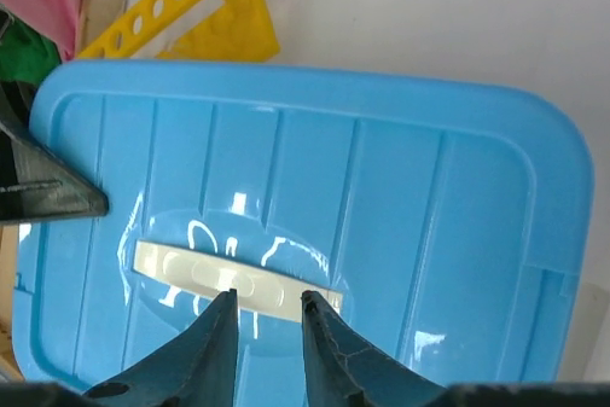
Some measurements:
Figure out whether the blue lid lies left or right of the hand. right
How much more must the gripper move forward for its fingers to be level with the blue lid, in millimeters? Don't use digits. seventy millimetres
